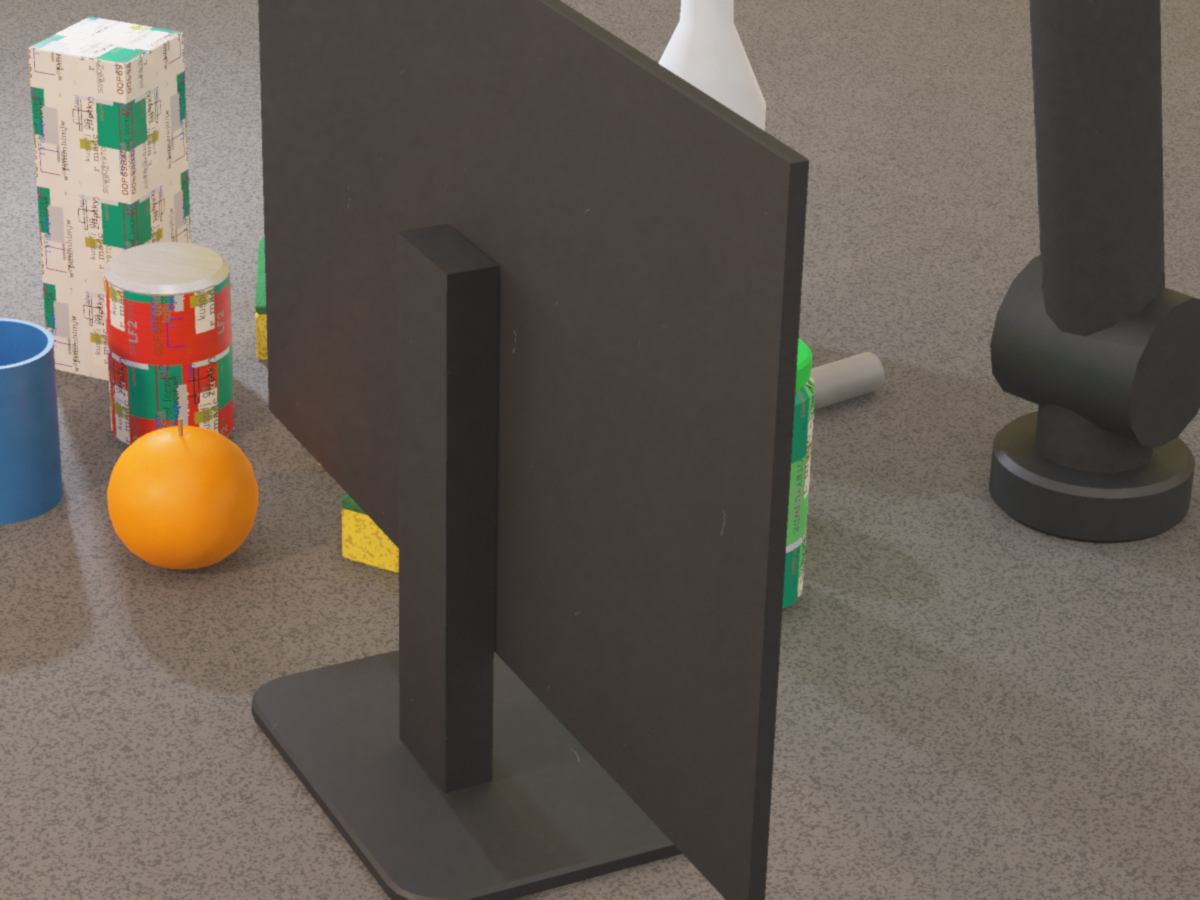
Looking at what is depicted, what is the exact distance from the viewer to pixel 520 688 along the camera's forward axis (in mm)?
1523

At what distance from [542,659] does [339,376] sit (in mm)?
244

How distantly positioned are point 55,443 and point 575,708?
0.483 meters

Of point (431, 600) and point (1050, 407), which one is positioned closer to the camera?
point (431, 600)

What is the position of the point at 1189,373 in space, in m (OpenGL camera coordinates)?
(0.335, 0.043, -1.693)

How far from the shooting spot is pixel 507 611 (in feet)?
4.566

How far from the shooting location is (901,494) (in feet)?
5.755

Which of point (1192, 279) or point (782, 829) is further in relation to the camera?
point (1192, 279)

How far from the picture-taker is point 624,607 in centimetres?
127.4

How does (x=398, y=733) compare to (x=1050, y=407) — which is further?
(x=1050, y=407)

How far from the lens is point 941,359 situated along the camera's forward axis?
1930 millimetres

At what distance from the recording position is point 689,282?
116.4cm

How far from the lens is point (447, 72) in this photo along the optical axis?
4.399 ft

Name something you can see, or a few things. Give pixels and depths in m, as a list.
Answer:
- box (104, 168): 1.802 m
- can (169, 339): 1.738 m

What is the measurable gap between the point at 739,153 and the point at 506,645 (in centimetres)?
36.7

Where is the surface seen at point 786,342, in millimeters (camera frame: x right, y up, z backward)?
(69, 40, -1108)

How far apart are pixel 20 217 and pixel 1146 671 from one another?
3.030 ft

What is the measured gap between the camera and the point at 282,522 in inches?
67.02
